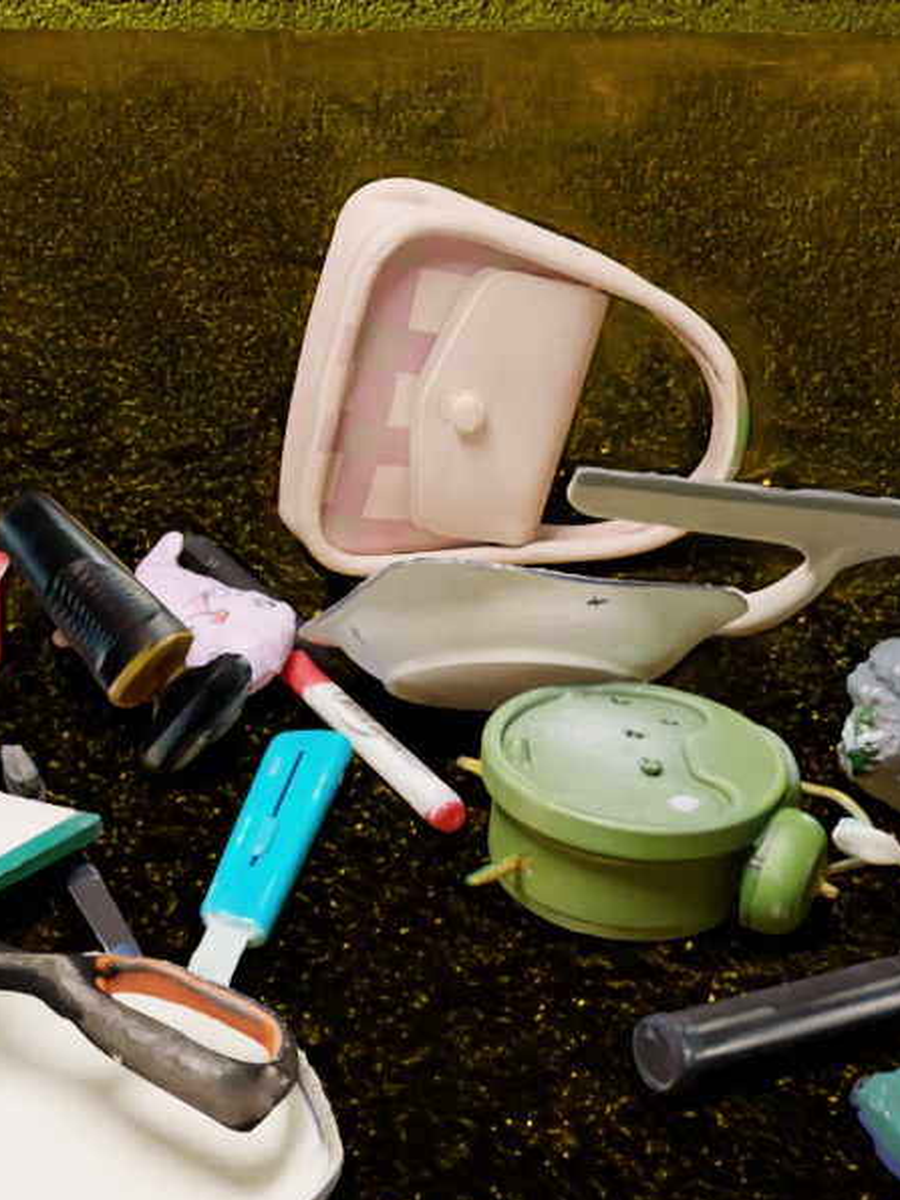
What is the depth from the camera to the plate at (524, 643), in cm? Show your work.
Edge pixels: (301, 635), (746, 604)
True size across the view ≈ 19.0 cm
Apparent size = √((746 - 301)² + (635 - 604)²) = 446 px
Focal length ≈ 1850 px
Depth = focal length × true size / apparent size = 1850 × 19.0 / 446 = 78.8 cm
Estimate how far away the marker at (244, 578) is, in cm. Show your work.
Edge pixels: (183, 535), (317, 670)
True size across the view ≈ 9.3 cm
Apparent size = √((317 - 183)² + (670 - 535)²) = 190 px
Depth = focal length × true size / apparent size = 1850 × 9.3 / 190 = 90.6 cm
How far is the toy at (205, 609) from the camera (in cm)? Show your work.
Edge pixels: (136, 566), (284, 665)
True size across the view ≈ 8.1 cm
Apparent size = √((284 - 136)² + (665 - 566)²) = 178 px
Depth = focal length × true size / apparent size = 1850 × 8.1 / 178 = 84.2 cm
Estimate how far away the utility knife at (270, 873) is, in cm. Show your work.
Edge pixels: (319, 730), (208, 979)
True size across the view ≈ 10.2 cm
Apparent size = √((319 - 208)² + (979 - 730)²) = 273 px
Depth = focal length × true size / apparent size = 1850 × 10.2 / 273 = 69.1 cm
